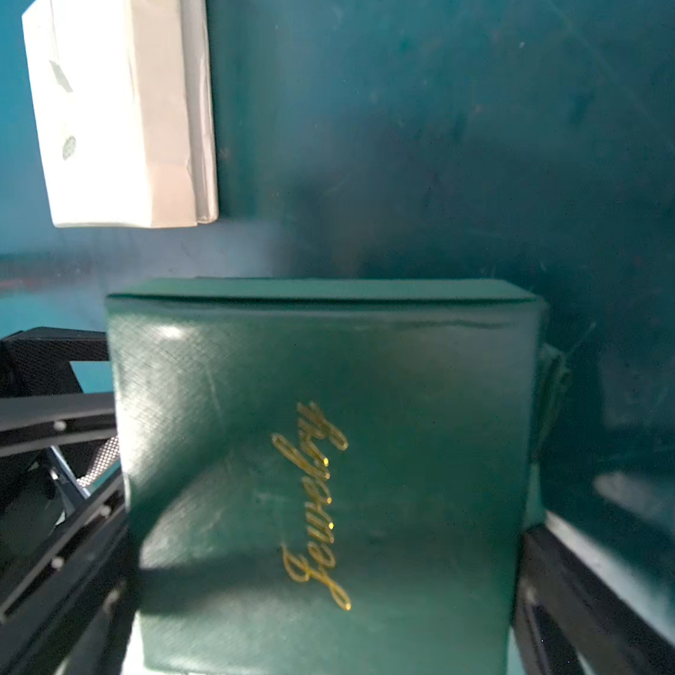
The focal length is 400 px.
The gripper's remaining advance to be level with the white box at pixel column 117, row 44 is 0.093 m.
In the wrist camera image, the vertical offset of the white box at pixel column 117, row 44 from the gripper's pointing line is 0.103 m up.
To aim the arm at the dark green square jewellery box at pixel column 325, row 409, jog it 0.002 m to the left and 0.040 m up.
